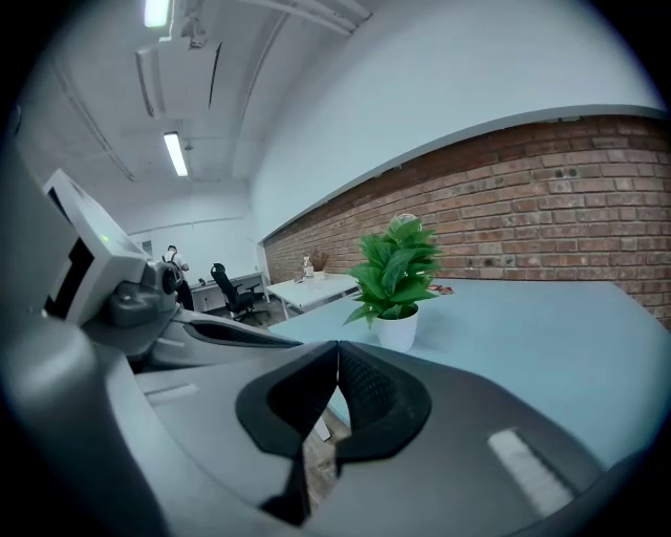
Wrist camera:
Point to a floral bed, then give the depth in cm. I can't see the floral bed here.
Work out how much farther point (333, 189) lies from the camera than the potted plant @ (395, 282) does. 79.1 centimeters farther.
